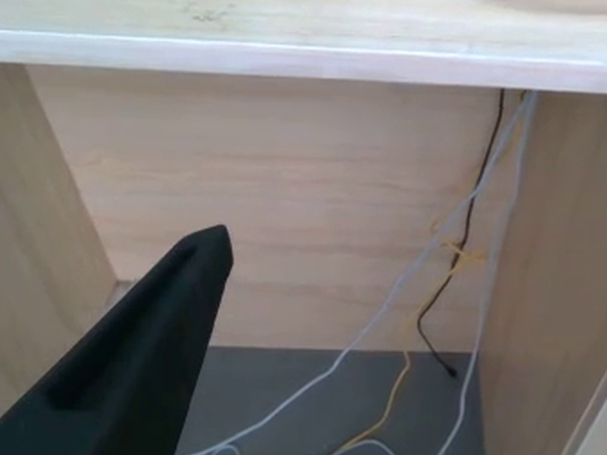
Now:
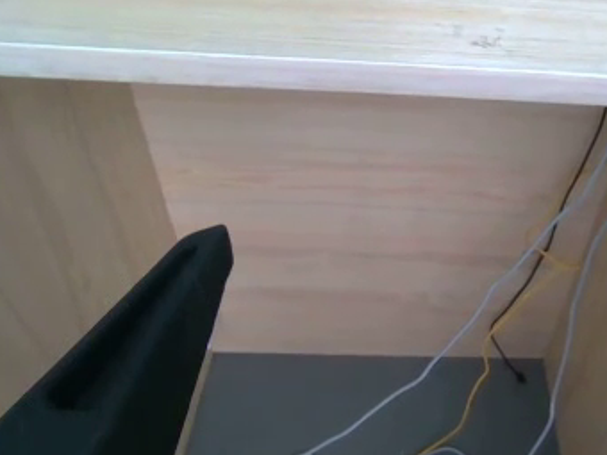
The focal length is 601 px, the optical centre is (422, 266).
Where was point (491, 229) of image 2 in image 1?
[406, 220]
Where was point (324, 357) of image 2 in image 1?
[255, 349]
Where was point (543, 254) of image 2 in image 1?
[455, 246]
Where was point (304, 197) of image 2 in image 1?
[215, 186]
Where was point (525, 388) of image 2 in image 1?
[455, 382]
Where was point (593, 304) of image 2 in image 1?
[505, 296]
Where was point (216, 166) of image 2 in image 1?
[123, 155]
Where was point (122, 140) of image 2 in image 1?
[17, 126]
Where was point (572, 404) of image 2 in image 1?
[491, 397]
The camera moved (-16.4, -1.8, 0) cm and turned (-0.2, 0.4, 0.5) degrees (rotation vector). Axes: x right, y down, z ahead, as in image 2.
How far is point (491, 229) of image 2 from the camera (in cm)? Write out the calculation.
Same point in image 1: (406, 220)
Lens distortion: small
Corrected for the turn = (406, 220) rotated by (0.2, -0.4, -0.5) degrees = (401, 218)
Shift in x = 401 - 491 = -90 px
Pixels from centre = 401 - 422 = -21 px
Depth = (focal length × move right - pixels from centre × move ahead) / shift = (601 × (-16.4) - (-21) × 0) / (-90) = (-9856.4 - 0) / (-90) = -9856.4 / (-90) = 109.5 cm
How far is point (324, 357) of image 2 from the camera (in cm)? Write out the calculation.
Same point in image 1: (255, 349)
Lens distortion: small
Corrected for the turn = (255, 349) rotated by (0.2, -0.4, -0.5) degrees = (251, 348)
Shift in x = 251 - 324 = -73 px
Pixels from centre = 251 - 422 = -171 px
Depth = (focal length × move right - pixels from centre × move ahead) / shift = (601 × (-16.4) - (-171) × 0) / (-73) = (-9856.4 - 0) / (-73) = -9856.4 / (-73) = 135.0 cm
